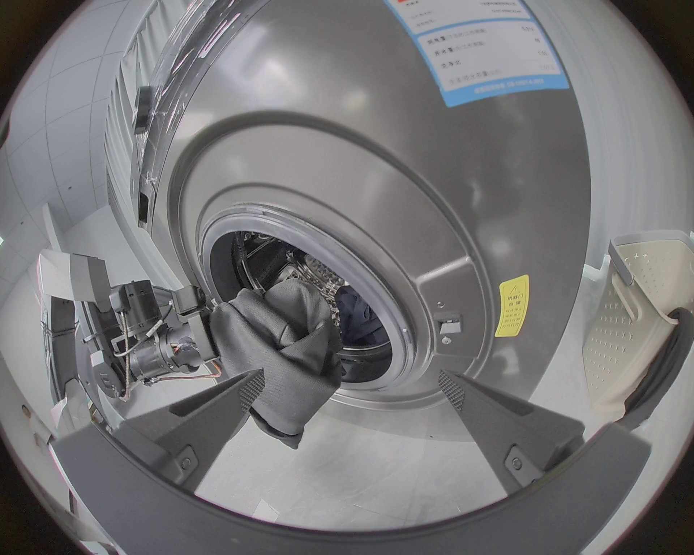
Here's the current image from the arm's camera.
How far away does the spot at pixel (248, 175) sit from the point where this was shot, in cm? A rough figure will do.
13 centimetres.
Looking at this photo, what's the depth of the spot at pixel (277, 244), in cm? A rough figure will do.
54 centimetres.
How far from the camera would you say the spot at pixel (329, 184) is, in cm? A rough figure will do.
11 centimetres.
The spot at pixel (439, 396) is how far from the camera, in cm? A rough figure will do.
21 centimetres.
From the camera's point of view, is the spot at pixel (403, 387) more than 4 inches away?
Yes.
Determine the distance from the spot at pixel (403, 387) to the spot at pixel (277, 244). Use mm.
485 millimetres.
